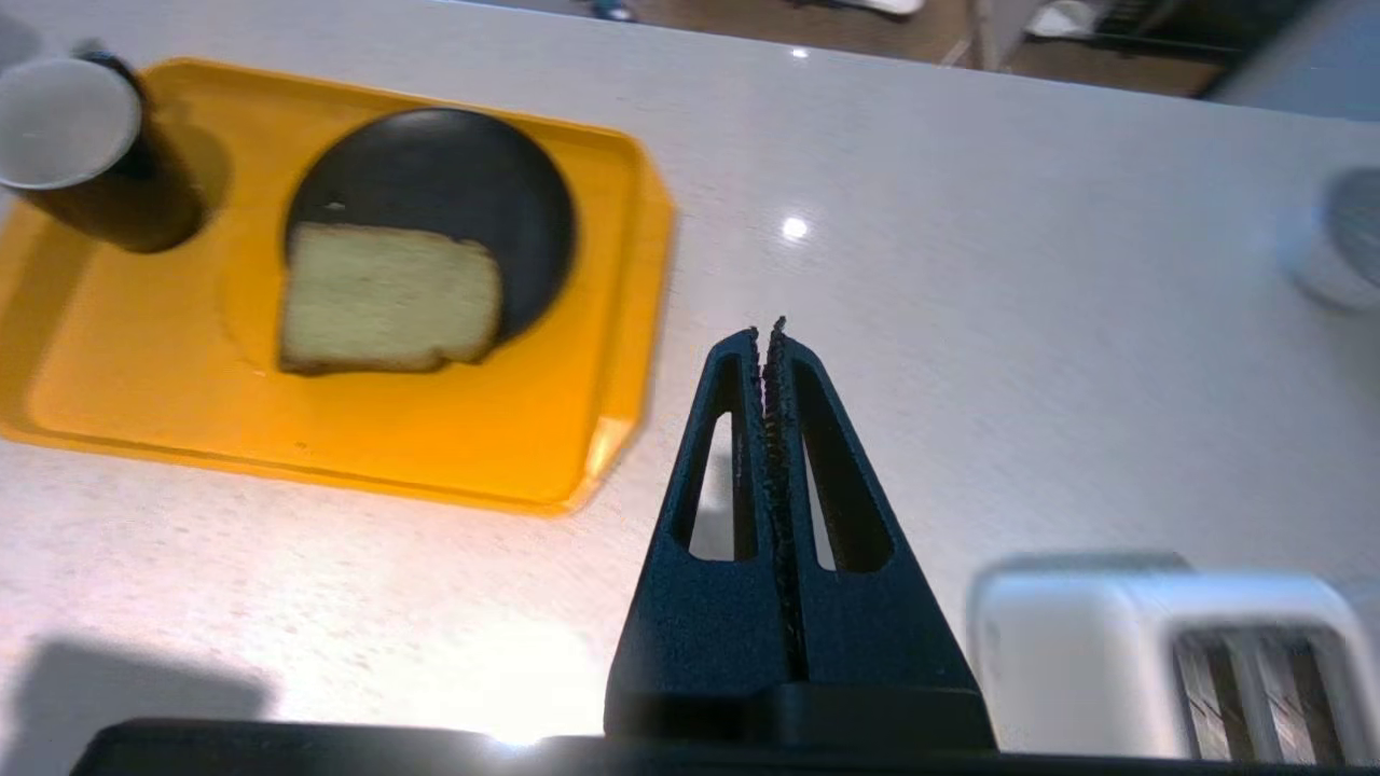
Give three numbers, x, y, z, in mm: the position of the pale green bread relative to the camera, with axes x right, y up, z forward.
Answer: (-199, 63, 459)
